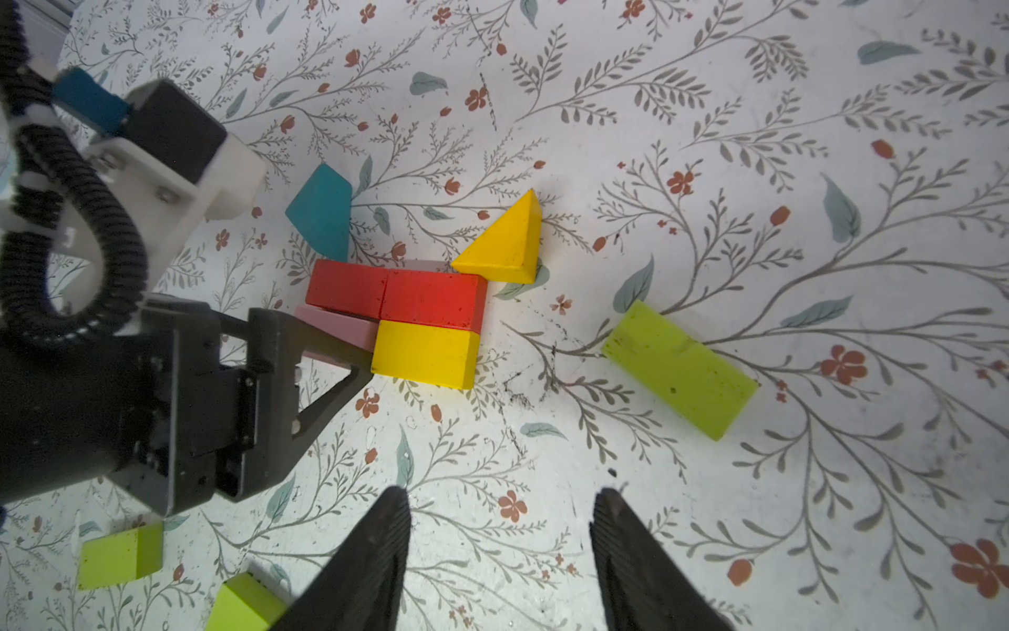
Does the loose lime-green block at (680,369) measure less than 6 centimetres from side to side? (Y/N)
Y
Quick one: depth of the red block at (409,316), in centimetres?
20.8 centimetres
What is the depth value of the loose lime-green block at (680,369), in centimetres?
15.9 centimetres
